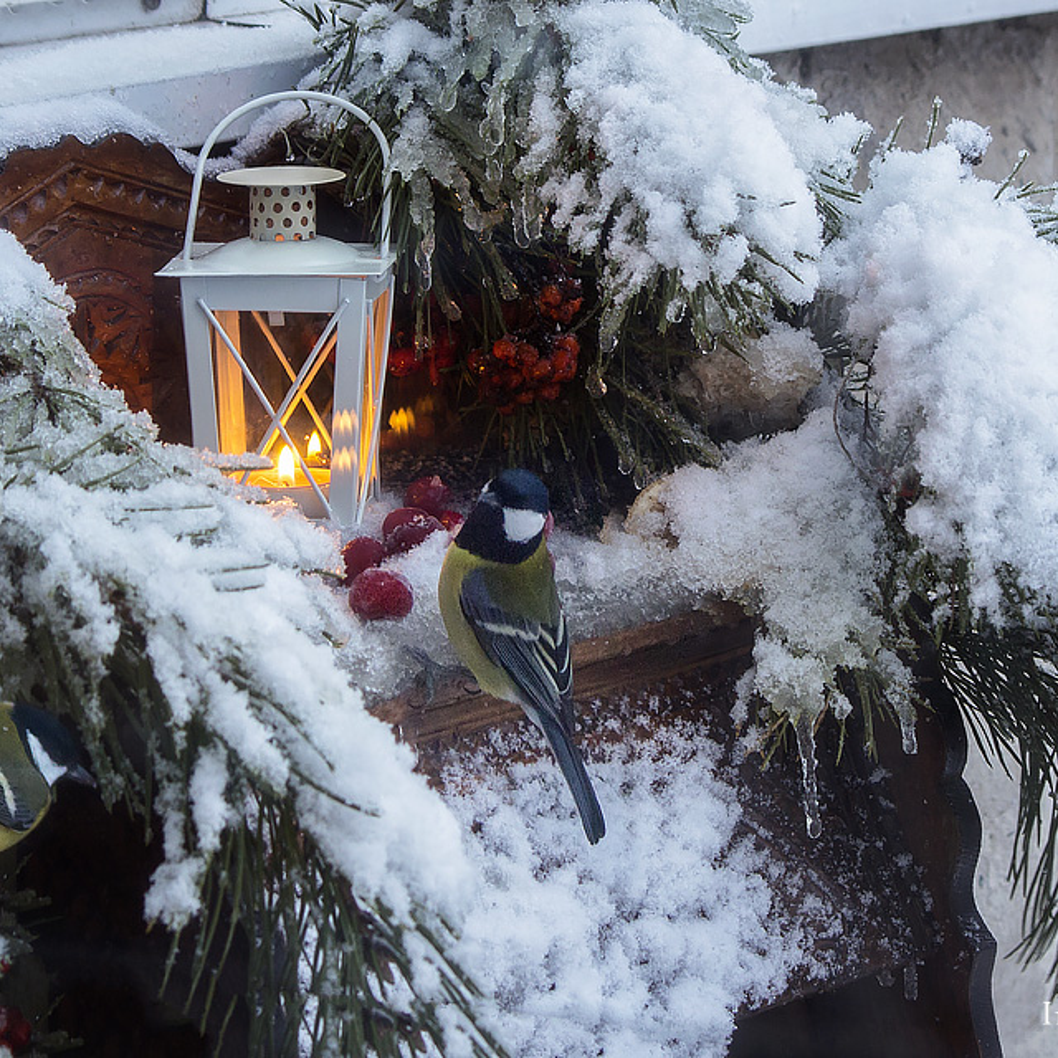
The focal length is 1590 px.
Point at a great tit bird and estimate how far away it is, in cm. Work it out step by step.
Position in the image: (516, 619)
Opposite edges: (486, 486), (589, 840)
Size in pixels = sqrt((589 - 486)^2 + (840 - 486)^2) = 369 px
True size ≈ 13.4 cm
Depth = focal length * true size / size in pixels = 1590 * 13.4 / 369 = 57.7 cm
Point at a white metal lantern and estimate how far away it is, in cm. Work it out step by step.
Position in the image: (288, 336)
Opposite edges: (268, 95), (311, 514)
Size in pixels = sqrt((311 - 268)^2 + (514 - 95)^2) = 421 px
True size ≈ 16.1 cm
Depth = focal length * true size / size in pixels = 1590 * 16.1 / 421 = 60.8 cm
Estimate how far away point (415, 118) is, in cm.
61.6
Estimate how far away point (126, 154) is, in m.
0.63
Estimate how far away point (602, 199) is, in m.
0.59
